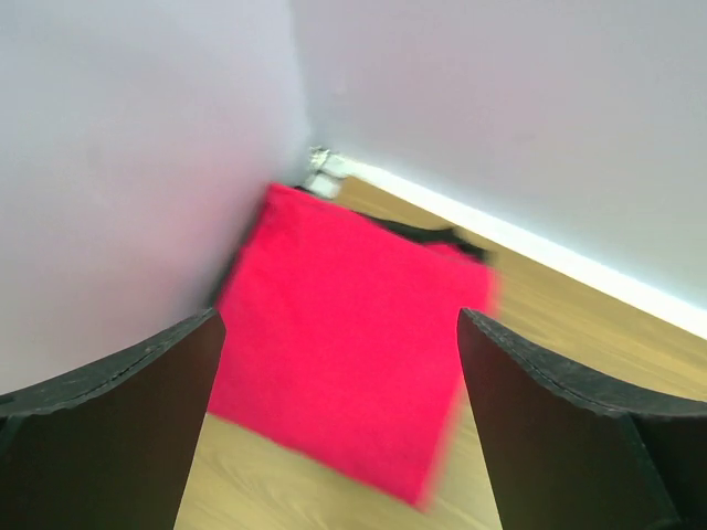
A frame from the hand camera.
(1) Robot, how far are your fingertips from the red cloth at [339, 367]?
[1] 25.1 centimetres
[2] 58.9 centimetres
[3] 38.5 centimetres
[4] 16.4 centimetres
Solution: 1
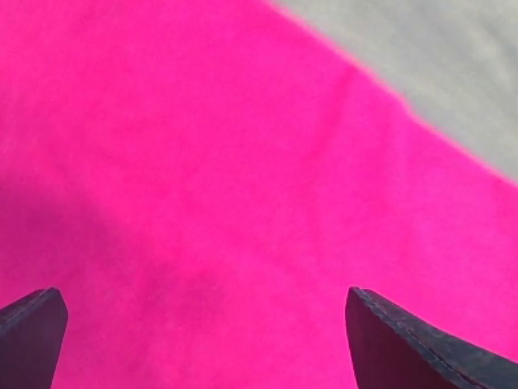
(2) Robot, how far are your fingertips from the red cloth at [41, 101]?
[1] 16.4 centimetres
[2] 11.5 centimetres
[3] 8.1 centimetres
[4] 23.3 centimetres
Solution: 2
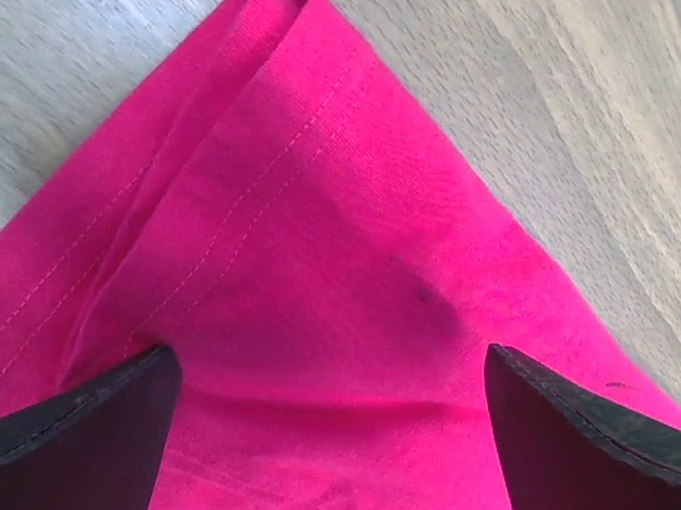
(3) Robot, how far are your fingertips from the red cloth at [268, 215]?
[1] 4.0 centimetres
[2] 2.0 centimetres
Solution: 1
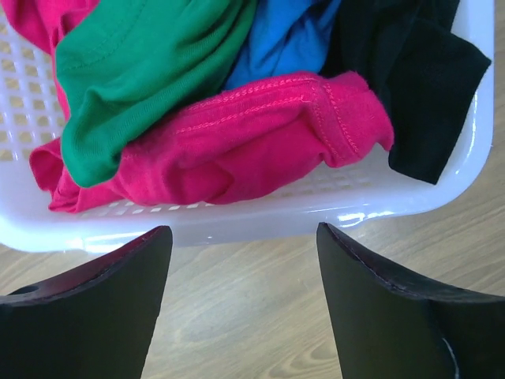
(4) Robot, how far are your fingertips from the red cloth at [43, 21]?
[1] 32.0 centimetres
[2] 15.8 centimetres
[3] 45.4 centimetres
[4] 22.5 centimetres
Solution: 2
